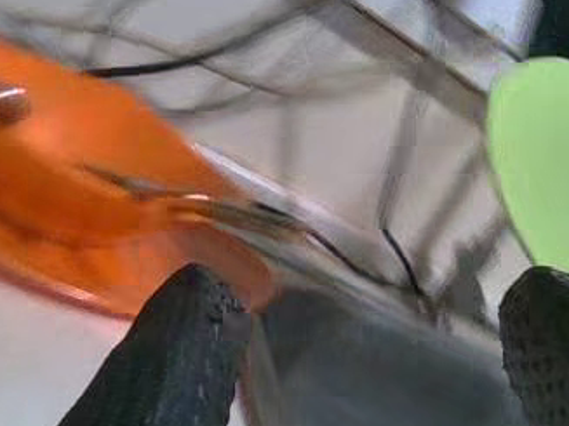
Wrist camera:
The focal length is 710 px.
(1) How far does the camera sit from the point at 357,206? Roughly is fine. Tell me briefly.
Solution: Estimated at 65 centimetres.
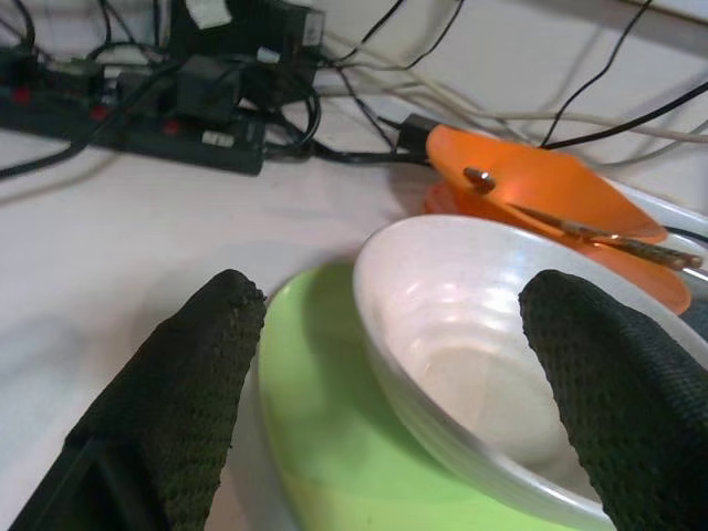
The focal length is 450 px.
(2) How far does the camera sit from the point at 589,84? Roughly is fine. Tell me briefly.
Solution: Estimated at 47 centimetres.
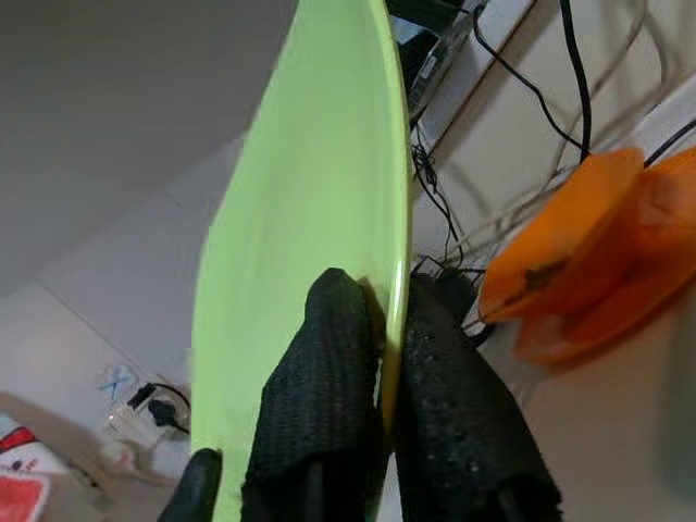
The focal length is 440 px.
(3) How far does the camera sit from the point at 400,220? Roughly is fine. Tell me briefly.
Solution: Estimated at 8 centimetres.
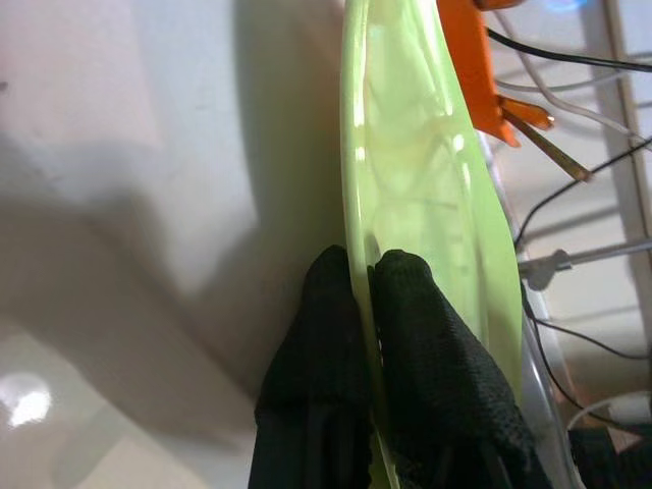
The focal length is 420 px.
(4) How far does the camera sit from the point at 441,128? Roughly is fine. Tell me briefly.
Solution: Estimated at 18 centimetres.
